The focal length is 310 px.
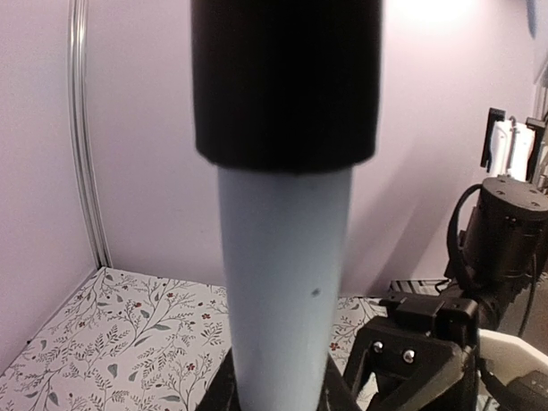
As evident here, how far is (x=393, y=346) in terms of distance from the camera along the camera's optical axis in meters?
0.148

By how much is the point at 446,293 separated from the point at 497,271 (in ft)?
0.137

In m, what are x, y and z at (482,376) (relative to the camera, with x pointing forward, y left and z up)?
(0.132, -0.123, -0.102)

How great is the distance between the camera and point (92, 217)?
655 mm

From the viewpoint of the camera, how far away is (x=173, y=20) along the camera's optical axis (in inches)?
19.72

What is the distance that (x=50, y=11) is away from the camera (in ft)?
1.350

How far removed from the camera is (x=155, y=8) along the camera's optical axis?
0.492m

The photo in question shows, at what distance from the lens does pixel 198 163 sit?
1.981ft

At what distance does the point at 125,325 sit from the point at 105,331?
4.3 cm

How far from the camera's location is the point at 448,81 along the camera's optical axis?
1.645 ft

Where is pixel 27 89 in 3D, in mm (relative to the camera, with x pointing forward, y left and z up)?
(413, 463, 215)

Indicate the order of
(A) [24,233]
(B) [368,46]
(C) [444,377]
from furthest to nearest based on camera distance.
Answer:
(A) [24,233]
(C) [444,377]
(B) [368,46]

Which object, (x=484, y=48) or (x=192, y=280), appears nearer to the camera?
(x=484, y=48)

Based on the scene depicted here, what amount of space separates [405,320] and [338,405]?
0.382ft

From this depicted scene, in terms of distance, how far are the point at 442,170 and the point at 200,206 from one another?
0.520 metres

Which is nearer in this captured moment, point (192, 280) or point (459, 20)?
point (459, 20)

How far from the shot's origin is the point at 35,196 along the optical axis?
47.5cm

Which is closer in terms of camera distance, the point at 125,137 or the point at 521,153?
the point at 521,153

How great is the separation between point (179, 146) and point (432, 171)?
524 millimetres

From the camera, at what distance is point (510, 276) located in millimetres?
166

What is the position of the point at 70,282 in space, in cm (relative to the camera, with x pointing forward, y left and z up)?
(58.4, 47.2, -17.9)

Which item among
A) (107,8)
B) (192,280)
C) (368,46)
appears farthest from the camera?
(192,280)

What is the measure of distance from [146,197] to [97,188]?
13.8 centimetres
